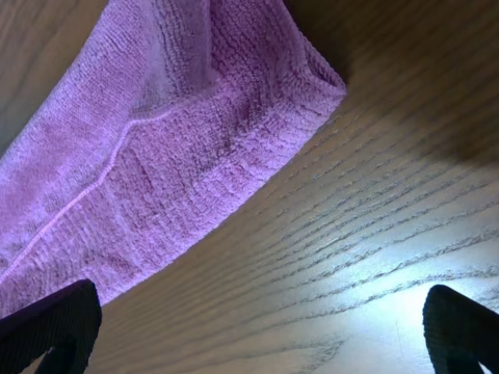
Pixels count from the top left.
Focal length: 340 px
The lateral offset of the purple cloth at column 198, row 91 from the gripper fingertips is 0.025 m left.
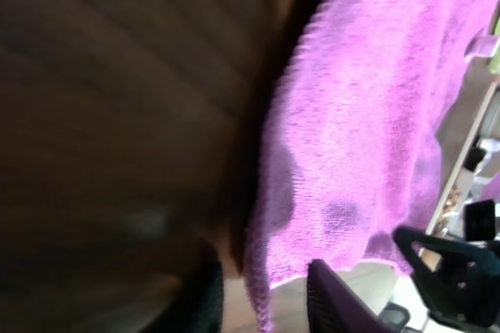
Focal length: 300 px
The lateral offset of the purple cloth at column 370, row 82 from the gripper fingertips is 0.046 m right.
